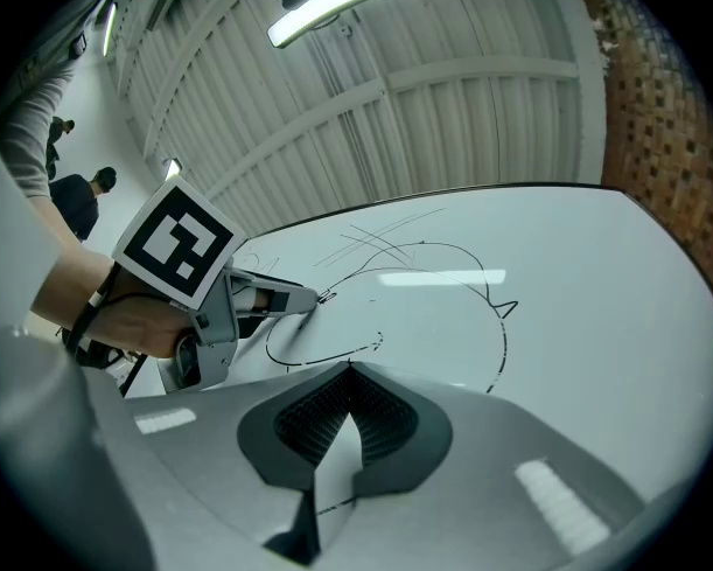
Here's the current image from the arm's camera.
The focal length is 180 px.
(1) Can you tell how far the point at (431, 419) is from the camera?
Solution: Around 5.3 centimetres.
(2) Could you check which is nearer to the camera, the point at (260, 250) or the point at (272, 368)?
Solution: The point at (272, 368).
(3) What's the z-distance of the point at (323, 120) from the camera?
Solution: Around 112.0 centimetres.
(4) How far back from the lens is the point at (426, 127)?
Solution: Around 96.5 centimetres.
(5) What is the depth separation between the point at (383, 339) and the point at (371, 289), the farther of the two?
Solution: Around 5.2 centimetres.
(6) I want to know how far the point at (260, 250) is from the point at (426, 127).
Solution: Around 139.7 centimetres.
